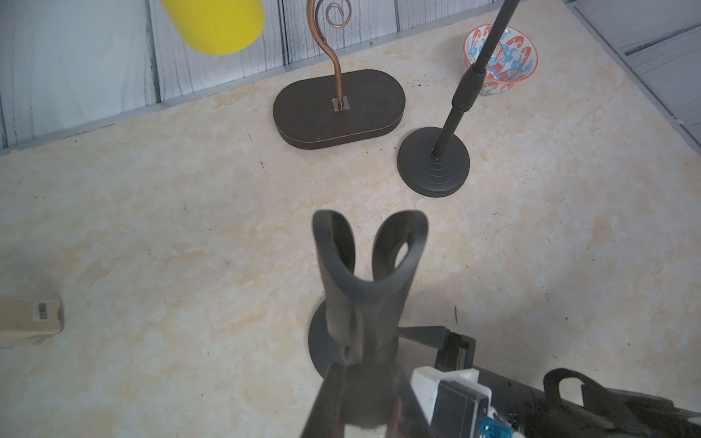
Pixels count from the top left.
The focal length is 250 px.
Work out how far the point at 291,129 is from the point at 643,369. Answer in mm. 578 mm
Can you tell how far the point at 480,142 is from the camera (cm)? 41.4 cm
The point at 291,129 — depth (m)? 0.386 m
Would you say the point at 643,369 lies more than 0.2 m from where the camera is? yes
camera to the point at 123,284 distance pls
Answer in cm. 32.9 cm
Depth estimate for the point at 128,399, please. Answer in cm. 29.1 cm
